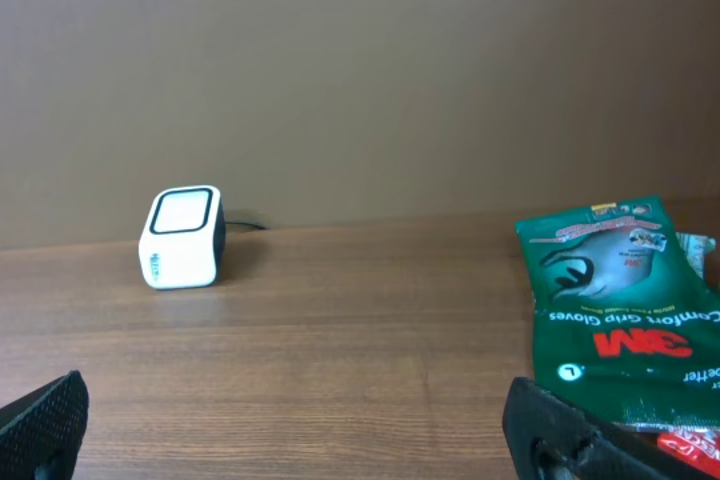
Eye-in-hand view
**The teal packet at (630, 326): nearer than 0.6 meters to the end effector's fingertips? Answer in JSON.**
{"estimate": true}

